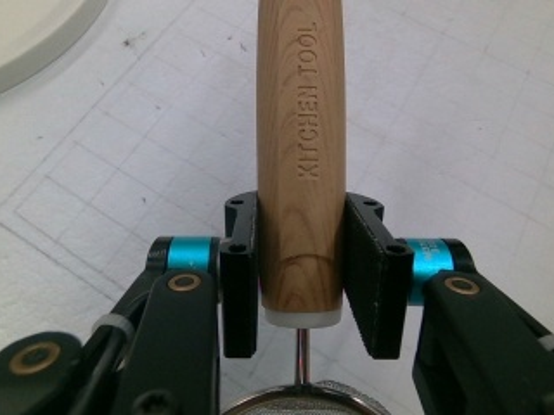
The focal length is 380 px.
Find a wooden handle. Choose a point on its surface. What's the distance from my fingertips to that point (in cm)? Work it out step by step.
Where the fingertips would meet: pixel (297, 232), depth ~ 11.4 cm
Wooden handle: pixel (302, 111), depth ~ 9.5 cm
Ahead = object depth - fingertip depth = 9.5 - 11.4 = -1.9 cm
Right of the fingertips ~ 0.0 cm
Down from the fingertips ~ -3.2 cm
Distance = sqrt(ahead**2 + right**2 + down**2) = sqrt((-1.9)**2 + 0.0**2 + (-3.2)**2) = 3.7 cm
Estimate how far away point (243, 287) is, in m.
0.079
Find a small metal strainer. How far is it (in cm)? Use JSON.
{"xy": [329, 398], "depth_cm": 8.4}
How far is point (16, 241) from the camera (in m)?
0.152
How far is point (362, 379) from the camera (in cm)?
14.1
